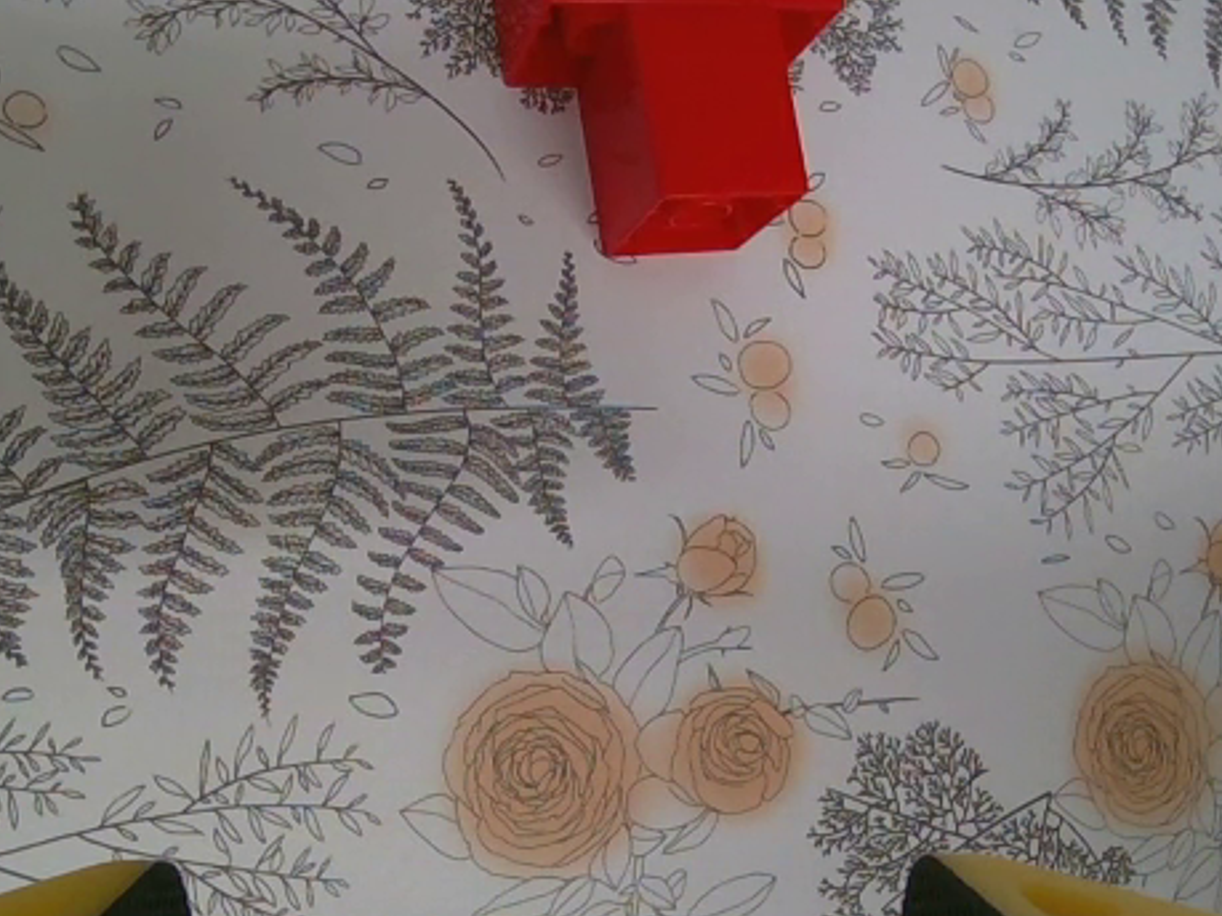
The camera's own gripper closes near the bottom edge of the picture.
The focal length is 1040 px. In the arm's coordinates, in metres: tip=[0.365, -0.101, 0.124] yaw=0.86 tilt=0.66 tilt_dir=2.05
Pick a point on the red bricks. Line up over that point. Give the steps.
Red bricks: at (666, 46)
Where the gripper would land: (385, 794)
Error right in the image ≈ 0.047 m
Error up in the image ≈ 0.138 m
Image right, in the arm's axes = (cos(yaw), sin(yaw)) = (cos(0.86), sin(0.86)) = (0.652, 0.758)
Image up, in the arm's axes = (-sin(yaw), cos(yaw)) = (-0.758, 0.652)
Move = error right × image right + error up × image up = 0.047 × (0.652, 0.758) + 0.138 × (-0.758, 0.652) = (-0.074, 0.126) m
Goal = tip + move = (0.365, -0.101) + (-0.074, 0.126) = (0.291, 0.025) m
Distance to move = √((-0.074)² + 0.126²) = 0.146 m
Already lined up (within 0.02 m)? 0.146 ≥ 0.02, so no
